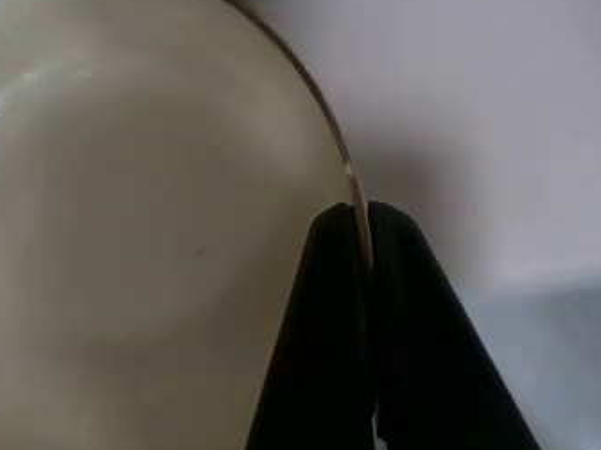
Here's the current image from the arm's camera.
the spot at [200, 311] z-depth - 16.8cm
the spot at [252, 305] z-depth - 16.3cm
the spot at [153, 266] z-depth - 17.0cm
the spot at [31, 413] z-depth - 17.4cm
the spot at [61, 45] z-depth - 16.7cm
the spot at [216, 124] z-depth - 16.3cm
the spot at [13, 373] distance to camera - 17.6cm
